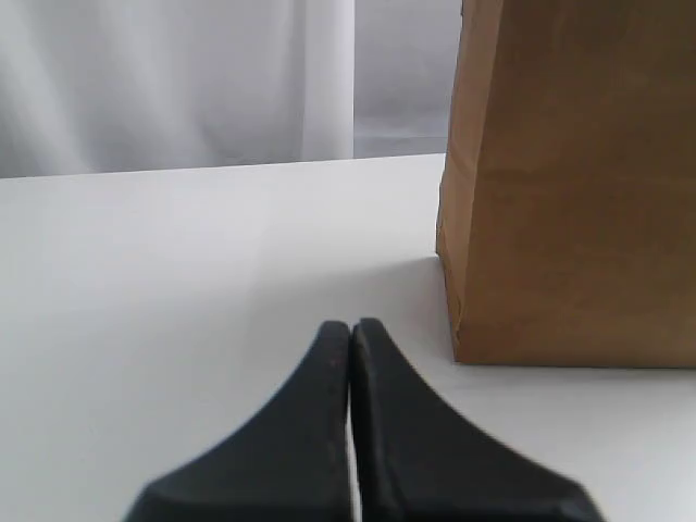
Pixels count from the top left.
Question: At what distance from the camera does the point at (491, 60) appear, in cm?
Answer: 27.3 cm.

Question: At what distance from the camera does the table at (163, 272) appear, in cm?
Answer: 46.8 cm.

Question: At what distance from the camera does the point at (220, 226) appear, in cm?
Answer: 52.6 cm.

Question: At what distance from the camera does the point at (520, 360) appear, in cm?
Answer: 35.6 cm.

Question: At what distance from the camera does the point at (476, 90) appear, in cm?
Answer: 30.6 cm.

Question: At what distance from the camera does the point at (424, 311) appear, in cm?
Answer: 41.1 cm.

